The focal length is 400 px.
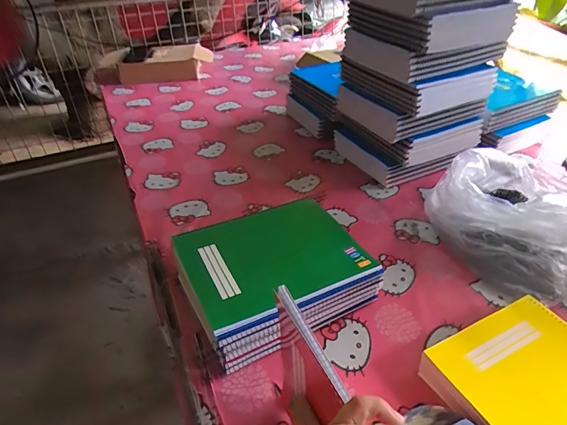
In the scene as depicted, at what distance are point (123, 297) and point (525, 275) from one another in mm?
1619

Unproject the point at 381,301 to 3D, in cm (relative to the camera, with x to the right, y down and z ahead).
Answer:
(15.2, 13.8, 62.0)

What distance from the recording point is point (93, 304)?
68.79 inches

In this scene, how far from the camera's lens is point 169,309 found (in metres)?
0.609

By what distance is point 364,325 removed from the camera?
1.920 ft

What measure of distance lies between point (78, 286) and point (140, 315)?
312 millimetres

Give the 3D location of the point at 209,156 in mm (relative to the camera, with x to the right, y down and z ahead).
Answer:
(-186, -140, 1008)

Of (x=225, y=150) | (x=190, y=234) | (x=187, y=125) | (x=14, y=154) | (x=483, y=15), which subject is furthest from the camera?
(x=14, y=154)

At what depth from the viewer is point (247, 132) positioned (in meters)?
1.115

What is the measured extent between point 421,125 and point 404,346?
44.6cm

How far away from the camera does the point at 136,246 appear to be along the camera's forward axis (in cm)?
196.7

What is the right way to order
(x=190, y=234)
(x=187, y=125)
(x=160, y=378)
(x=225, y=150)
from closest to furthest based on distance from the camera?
1. (x=190, y=234)
2. (x=225, y=150)
3. (x=187, y=125)
4. (x=160, y=378)

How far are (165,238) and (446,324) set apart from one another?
503mm

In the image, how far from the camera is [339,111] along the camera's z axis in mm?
963

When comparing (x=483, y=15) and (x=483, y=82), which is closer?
(x=483, y=15)

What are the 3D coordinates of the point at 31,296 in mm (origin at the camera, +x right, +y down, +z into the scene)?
(-1059, 353, 1706)

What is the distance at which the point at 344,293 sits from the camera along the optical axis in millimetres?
559

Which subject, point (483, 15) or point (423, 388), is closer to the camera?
point (423, 388)

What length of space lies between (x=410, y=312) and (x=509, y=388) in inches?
6.35

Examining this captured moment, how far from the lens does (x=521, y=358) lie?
49.9 cm

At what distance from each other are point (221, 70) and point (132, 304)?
3.456ft

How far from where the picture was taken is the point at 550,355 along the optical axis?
0.498 m

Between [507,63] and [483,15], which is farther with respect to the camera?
[507,63]
